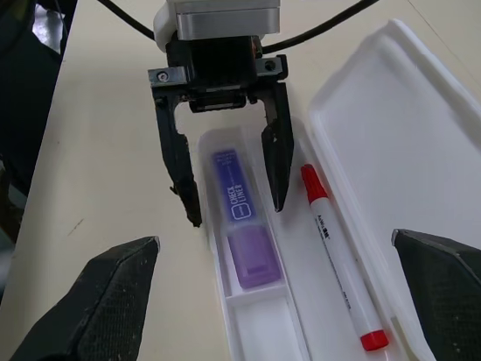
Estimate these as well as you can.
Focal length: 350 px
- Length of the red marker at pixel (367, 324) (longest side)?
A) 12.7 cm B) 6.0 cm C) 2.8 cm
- A
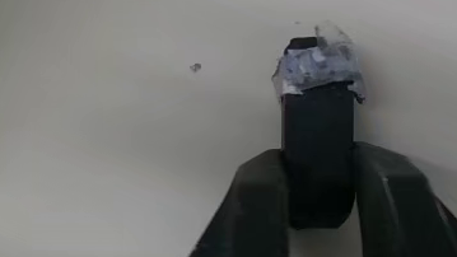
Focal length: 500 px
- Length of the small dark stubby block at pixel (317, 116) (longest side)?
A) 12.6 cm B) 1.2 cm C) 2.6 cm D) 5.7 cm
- C
